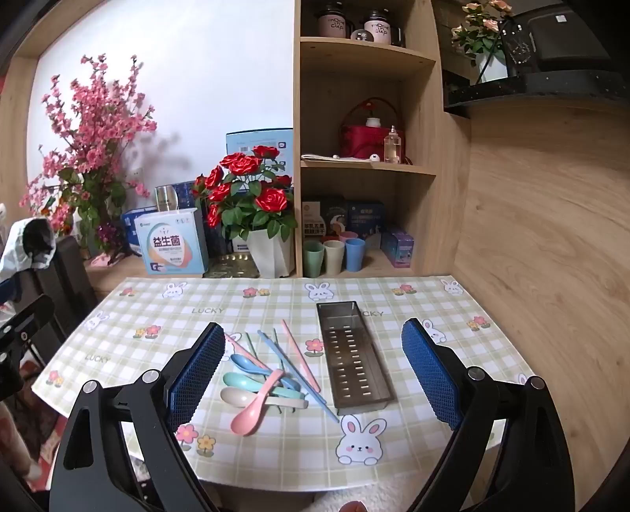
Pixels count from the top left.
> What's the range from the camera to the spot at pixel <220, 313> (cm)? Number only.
59.5
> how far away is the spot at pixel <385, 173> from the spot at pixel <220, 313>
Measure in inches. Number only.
32.7
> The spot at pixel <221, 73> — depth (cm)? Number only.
75.8
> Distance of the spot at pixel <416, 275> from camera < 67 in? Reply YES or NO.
YES.
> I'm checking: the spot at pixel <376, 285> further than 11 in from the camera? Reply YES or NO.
YES.
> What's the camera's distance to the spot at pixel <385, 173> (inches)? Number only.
37.6
